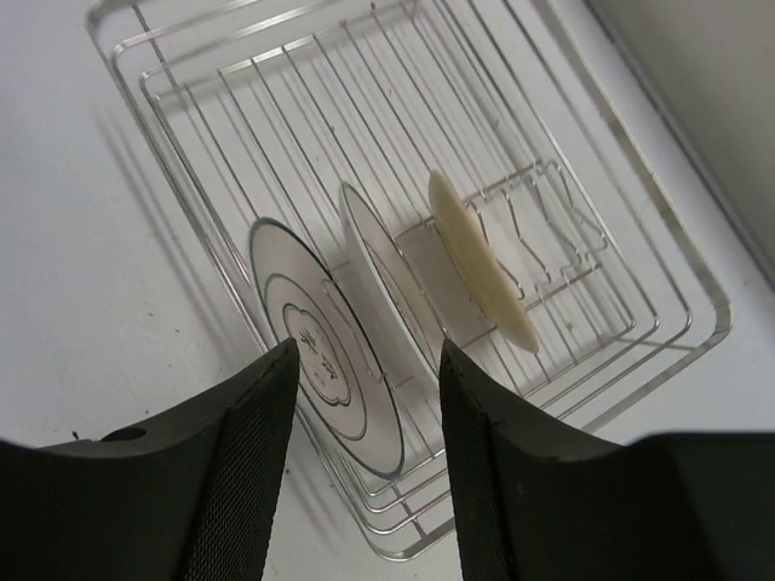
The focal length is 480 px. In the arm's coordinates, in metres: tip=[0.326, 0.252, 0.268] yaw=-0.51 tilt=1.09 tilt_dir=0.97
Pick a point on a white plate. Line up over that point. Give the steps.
White plate: pixel (319, 333)
Spot straight below the gripper: (334, 371)
Offset right in the picture ≈ -0.011 m
Offset up in the picture ≈ 0.027 m
Picture right, in the arm's axes = (cos(yaw), sin(yaw)) = (cos(-0.51), sin(-0.51)) = (0.873, -0.488)
Picture up, in the arm's axes = (-sin(yaw), cos(yaw)) = (0.488, 0.873)
Move = offset right · picture right + offset up · picture up = -0.011 · (0.873, -0.488) + 0.027 · (0.488, 0.873) = (0.004, 0.029) m
Goal = tip + move = (0.326, 0.252) + (0.004, 0.029) = (0.330, 0.281) m
Distance to move = √(0.004² + 0.029²) = 0.029 m
Lined up already (within 0.02 m)? 0.029 ≥ 0.02, so no
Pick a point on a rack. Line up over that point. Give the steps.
Rack: pixel (264, 103)
Spot straight below the gripper: (334, 371)
Offset right in the picture ≈ -0.064 m
Offset up in the picture ≈ 0.239 m
Picture right, in the arm's axes = (cos(yaw), sin(yaw)) = (cos(-0.51), sin(-0.51)) = (0.873, -0.488)
Picture up, in the arm's axes = (-sin(yaw), cos(yaw)) = (0.488, 0.873)
Move = offset right · picture right + offset up · picture up = -0.064 · (0.873, -0.488) + 0.239 · (0.488, 0.873) = (0.061, 0.240) m
Goal = tip + move = (0.326, 0.252) + (0.061, 0.240) = (0.387, 0.492) m
Distance to move = √(0.061² + 0.240²) = 0.248 m
Lined up already (within 0.02 m)? 0.248 ≥ 0.02, so no
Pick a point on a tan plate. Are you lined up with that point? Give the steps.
Tan plate: pixel (477, 265)
Spot straight below the gripper: (334, 371)
Offset right in the picture ≈ 0.083 m
Offset up in the picture ≈ 0.063 m
Picture right, in the arm's axes = (cos(yaw), sin(yaw)) = (cos(-0.51), sin(-0.51)) = (0.873, -0.488)
Picture up, in the arm's axes = (-sin(yaw), cos(yaw)) = (0.488, 0.873)
Move = offset right · picture right + offset up · picture up = 0.083 · (0.873, -0.488) + 0.063 · (0.488, 0.873) = (0.103, 0.014) m
Goal = tip + move = (0.326, 0.252) + (0.103, 0.014) = (0.429, 0.266) m
Distance to move = √(0.103² + 0.014²) = 0.104 m
Lined up (within 0.02 m)? 0.104 ≥ 0.02, so no
